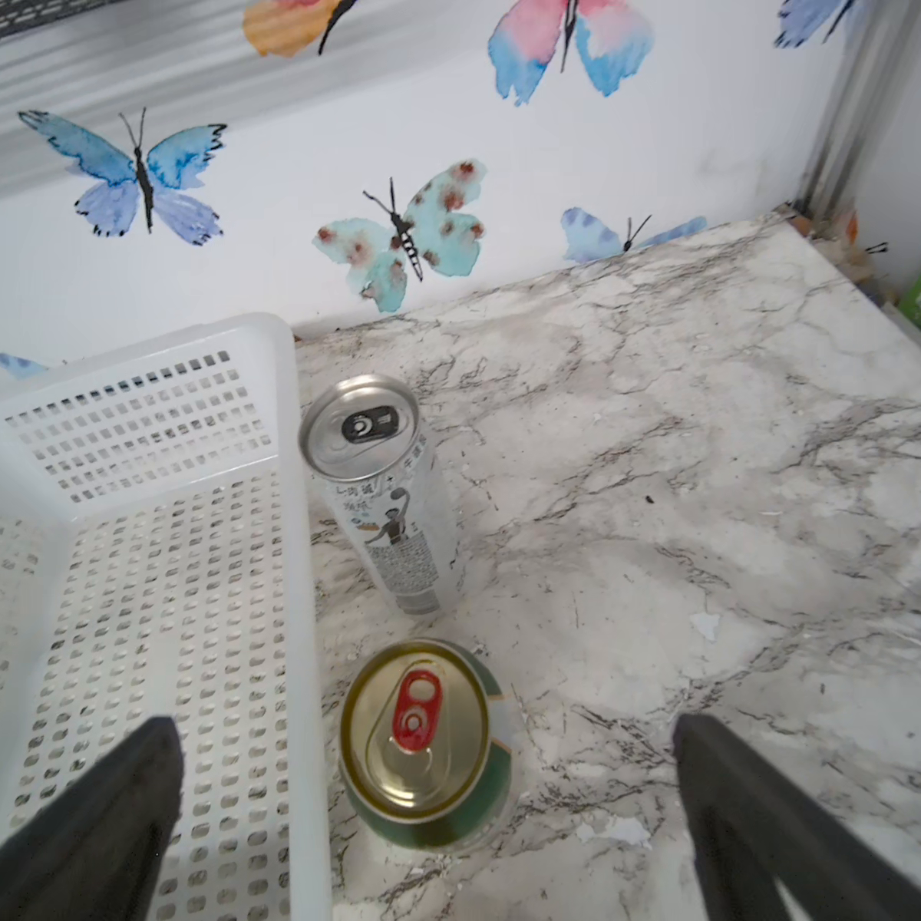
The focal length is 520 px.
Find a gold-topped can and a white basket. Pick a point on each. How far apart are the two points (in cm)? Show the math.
Gold-topped can: at (429, 711), depth ≈ 18.0 cm
White basket: at (76, 583), depth ≈ 37.4 cm
Offset in the image plane ≈ 25.1 cm
Depth offset = 37.4 − 18.0 = 19.4 cm
Straight-line distance = √(offset in the image plane² + depth offset²) = √(25.1² + 19.4²) = 31.7 cm
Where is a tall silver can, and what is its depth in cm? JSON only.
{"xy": [368, 452], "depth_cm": 21.2}
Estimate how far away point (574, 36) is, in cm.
36.6
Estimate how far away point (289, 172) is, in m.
0.41
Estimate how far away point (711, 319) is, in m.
0.41
